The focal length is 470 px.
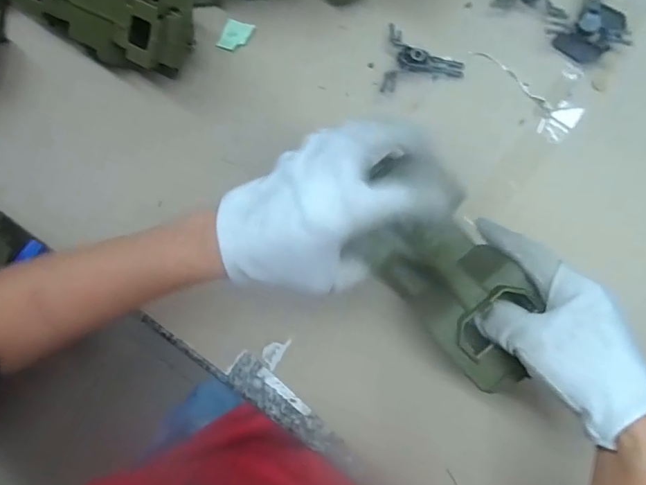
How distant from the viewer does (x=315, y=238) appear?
0.947 ft

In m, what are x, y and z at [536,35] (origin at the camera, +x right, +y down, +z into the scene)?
(0.207, -0.202, 0.474)

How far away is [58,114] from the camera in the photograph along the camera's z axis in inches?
18.30

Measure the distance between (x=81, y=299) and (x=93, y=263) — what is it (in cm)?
2.5

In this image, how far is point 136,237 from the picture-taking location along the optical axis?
31.1 cm

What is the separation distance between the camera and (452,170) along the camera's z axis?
0.44m

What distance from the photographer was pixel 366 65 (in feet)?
1.52

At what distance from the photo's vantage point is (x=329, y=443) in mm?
377

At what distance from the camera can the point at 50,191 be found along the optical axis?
45.1 cm

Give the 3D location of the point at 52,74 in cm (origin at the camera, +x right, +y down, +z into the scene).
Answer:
(-27.5, -17.0, 46.4)

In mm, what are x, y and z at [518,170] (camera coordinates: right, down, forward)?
(177, -65, 442)

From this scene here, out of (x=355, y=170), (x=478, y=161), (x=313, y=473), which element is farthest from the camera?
(x=478, y=161)

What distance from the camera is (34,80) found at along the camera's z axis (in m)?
0.46

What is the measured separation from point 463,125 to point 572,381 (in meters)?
0.26

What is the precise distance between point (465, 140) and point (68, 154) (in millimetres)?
392

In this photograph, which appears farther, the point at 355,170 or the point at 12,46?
the point at 12,46

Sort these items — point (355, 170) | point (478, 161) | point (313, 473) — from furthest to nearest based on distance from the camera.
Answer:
point (478, 161) > point (313, 473) > point (355, 170)

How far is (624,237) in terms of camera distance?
430 millimetres

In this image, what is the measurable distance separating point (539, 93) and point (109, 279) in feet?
1.35

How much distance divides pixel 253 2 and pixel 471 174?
0.28 metres

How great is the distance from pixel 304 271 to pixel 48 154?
326mm

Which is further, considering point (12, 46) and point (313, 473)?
point (12, 46)
